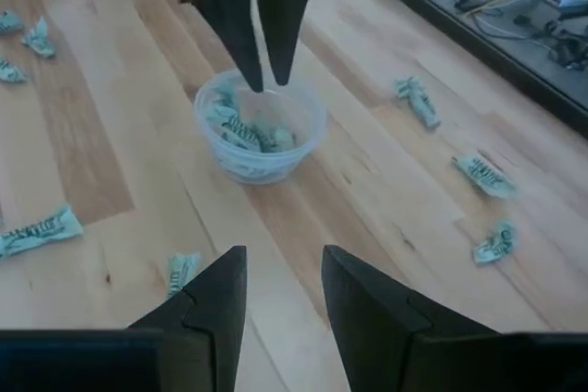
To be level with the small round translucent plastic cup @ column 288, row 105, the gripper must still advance 9in.
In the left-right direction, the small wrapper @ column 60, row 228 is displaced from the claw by 6in left.
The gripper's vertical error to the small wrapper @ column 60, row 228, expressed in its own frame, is 2in down.
